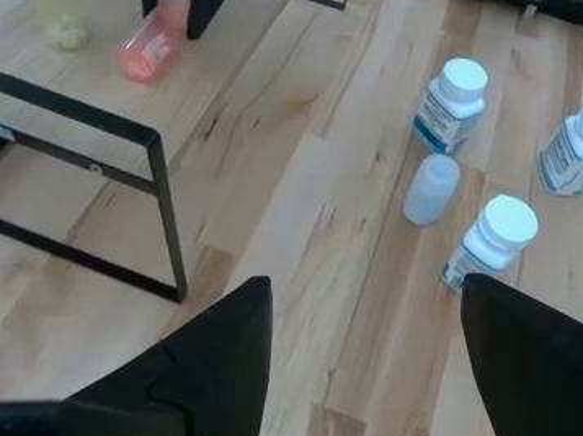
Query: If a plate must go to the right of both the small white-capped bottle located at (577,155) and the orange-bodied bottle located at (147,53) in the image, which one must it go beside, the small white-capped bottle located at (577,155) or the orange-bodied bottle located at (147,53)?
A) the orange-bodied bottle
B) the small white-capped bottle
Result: B
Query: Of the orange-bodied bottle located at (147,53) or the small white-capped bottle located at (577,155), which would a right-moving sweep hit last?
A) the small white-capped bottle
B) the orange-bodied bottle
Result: A
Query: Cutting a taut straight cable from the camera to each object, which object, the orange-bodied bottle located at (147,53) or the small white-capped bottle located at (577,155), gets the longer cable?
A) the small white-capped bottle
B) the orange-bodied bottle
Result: A
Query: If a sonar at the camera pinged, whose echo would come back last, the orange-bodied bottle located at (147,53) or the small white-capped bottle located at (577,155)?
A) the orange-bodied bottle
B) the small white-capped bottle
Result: B
